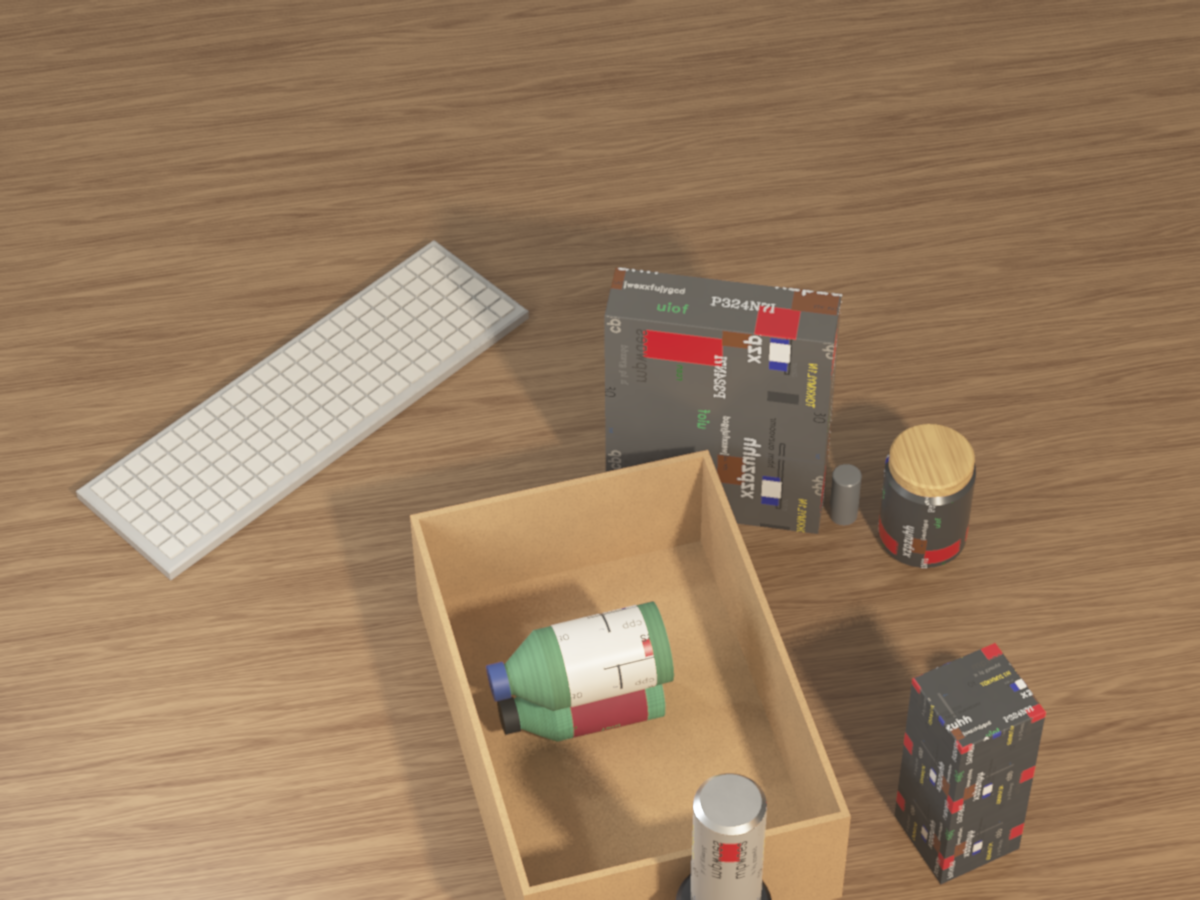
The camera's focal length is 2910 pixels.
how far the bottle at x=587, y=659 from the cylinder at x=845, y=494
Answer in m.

0.33 meters

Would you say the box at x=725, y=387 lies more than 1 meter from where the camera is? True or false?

True

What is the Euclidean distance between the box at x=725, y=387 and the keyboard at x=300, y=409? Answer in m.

0.43 meters

